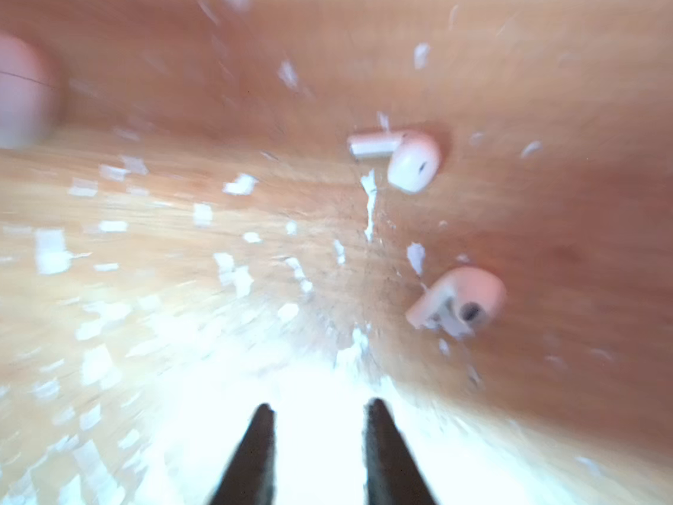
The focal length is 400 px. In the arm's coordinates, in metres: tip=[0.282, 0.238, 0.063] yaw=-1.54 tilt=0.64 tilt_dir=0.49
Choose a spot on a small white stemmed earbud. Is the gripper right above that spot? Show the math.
Small white stemmed earbud: at (415, 159)
Spot straight below the gripper: (369, 362)
Offset right in the image ~ 0.018 m
Offset up in the image ~ 0.065 m
Image right, in the arm's axes = (cos(yaw), sin(yaw)) = (cos(-1.54), sin(-1.54)) = (0.031, -1.000)
Image up, in the arm's axes = (-sin(yaw), cos(yaw)) = (1.000, 0.031)
Move = offset right * image right + offset up * image up = 0.018 * (0.031, -1.000) + 0.065 * (1.000, 0.031) = (0.066, -0.016) m
Goal = tip + move = (0.282, 0.238) + (0.066, -0.016) = (0.348, 0.222) m
Distance to move = sqrt(0.066**2 + (-0.016)**2) = 0.068 m
Lined up (within 0.02 m)? 0.068 >= 0.02, so no
